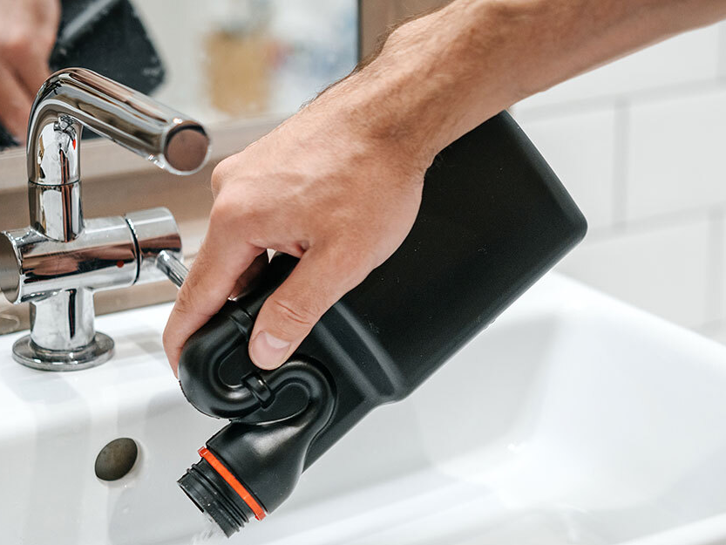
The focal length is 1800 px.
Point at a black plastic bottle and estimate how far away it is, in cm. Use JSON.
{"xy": [376, 323], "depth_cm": 81.7}
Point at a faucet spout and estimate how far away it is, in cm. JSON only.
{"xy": [62, 225], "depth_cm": 91.6}
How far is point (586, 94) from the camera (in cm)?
118.0
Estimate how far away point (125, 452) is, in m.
0.939
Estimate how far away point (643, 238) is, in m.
1.256
